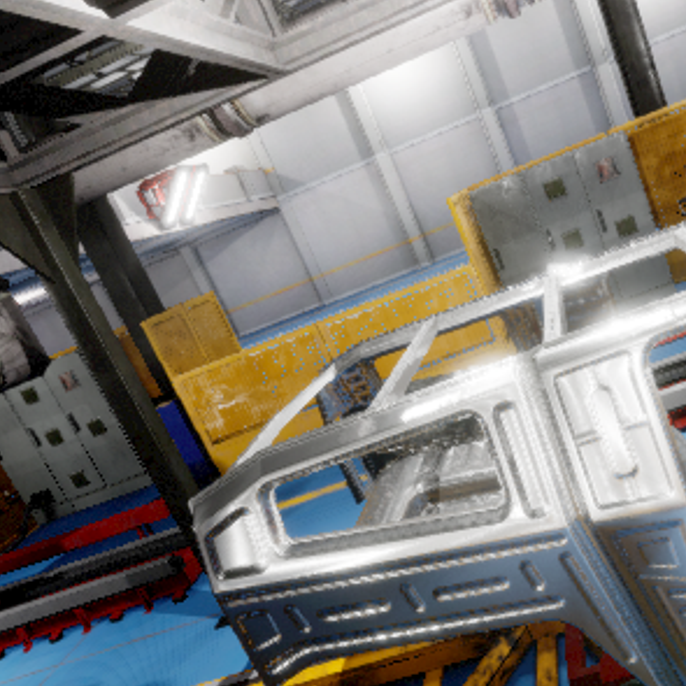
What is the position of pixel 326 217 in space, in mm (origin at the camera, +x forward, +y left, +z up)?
(27438, 328, 4403)

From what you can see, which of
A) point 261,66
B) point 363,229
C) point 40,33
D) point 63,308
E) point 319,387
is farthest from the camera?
point 363,229

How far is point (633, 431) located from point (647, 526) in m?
0.29

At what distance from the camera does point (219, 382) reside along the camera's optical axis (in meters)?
9.56

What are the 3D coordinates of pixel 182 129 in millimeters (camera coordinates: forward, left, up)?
(5296, 988, 1389)

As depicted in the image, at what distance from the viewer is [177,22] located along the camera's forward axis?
3.67 m

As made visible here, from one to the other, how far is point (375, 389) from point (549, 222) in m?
6.00

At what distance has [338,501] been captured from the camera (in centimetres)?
741

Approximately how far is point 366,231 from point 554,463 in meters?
25.4

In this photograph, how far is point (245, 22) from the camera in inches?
191

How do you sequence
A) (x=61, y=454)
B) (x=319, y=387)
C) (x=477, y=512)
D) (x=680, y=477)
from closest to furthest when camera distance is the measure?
(x=680, y=477)
(x=477, y=512)
(x=319, y=387)
(x=61, y=454)

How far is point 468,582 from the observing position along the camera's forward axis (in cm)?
225

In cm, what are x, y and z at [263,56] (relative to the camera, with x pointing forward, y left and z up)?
(465, 41, 166)

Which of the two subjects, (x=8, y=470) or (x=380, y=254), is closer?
(x=8, y=470)

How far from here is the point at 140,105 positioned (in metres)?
5.17

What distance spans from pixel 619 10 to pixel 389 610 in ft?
32.5

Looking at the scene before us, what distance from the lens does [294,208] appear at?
27672mm

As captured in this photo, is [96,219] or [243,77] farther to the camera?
[96,219]

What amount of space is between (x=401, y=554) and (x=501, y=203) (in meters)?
7.65

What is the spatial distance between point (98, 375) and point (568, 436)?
421 centimetres

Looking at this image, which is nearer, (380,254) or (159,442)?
(159,442)

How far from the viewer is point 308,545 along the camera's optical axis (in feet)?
8.02

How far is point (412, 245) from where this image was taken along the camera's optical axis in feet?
87.4
